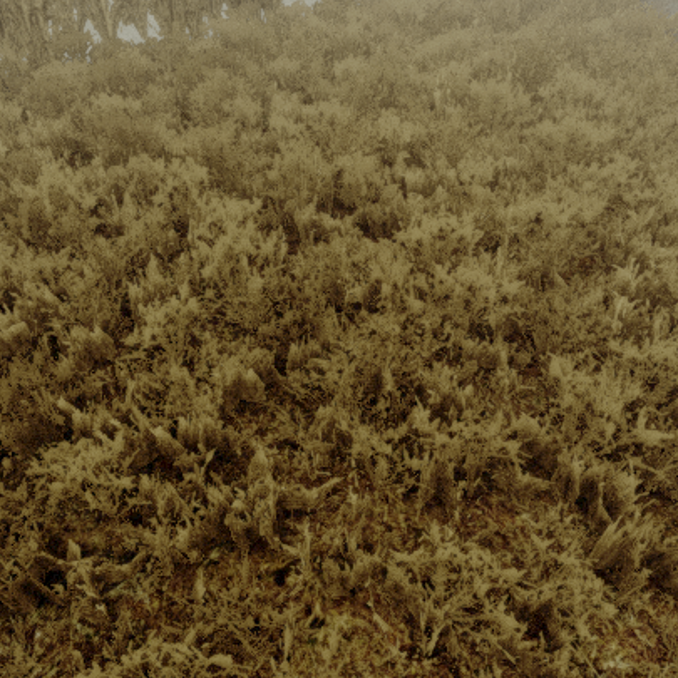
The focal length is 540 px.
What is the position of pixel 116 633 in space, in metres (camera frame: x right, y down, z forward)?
(-1.01, 1.31, 2.43)

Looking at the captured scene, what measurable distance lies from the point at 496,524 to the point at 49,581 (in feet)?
7.64

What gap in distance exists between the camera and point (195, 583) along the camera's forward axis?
111 inches

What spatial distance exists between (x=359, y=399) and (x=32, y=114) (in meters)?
5.97

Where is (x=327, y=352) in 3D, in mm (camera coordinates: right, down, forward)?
(-94, 74, 3551)

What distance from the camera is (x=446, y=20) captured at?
28.9ft

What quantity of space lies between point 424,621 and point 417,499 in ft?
2.33

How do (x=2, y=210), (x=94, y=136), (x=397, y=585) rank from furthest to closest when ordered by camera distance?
(x=94, y=136) → (x=2, y=210) → (x=397, y=585)

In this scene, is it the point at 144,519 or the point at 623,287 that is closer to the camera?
the point at 144,519

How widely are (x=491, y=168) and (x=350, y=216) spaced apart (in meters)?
1.38

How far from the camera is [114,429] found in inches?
125

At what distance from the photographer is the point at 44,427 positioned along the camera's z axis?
3.24 meters

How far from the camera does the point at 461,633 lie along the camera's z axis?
8.94ft

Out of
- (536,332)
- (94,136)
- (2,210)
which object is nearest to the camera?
(536,332)

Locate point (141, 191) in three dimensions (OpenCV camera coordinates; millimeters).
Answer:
(-1953, -1458, 5022)

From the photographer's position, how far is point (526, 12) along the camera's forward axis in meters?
9.40

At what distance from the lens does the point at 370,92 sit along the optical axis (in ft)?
20.6

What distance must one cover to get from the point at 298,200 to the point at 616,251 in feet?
8.86

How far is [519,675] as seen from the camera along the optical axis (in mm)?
2624

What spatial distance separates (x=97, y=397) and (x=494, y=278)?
2879 millimetres

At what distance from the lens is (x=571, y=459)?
10.4 feet

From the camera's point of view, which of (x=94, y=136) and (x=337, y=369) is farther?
(x=94, y=136)

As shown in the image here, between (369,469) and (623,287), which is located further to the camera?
(623,287)
